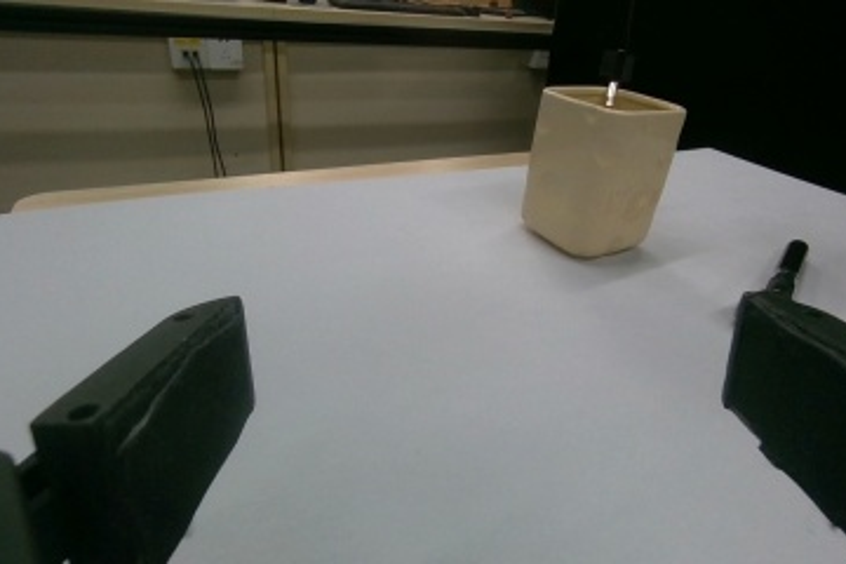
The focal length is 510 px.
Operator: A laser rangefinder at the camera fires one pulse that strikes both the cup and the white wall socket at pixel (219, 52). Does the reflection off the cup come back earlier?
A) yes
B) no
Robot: A) yes
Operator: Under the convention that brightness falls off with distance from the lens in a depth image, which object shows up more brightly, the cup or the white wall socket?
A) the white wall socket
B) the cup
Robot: B) the cup
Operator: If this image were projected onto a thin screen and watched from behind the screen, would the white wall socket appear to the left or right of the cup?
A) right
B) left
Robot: A) right
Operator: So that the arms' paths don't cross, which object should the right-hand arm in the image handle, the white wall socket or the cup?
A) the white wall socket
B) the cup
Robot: B) the cup
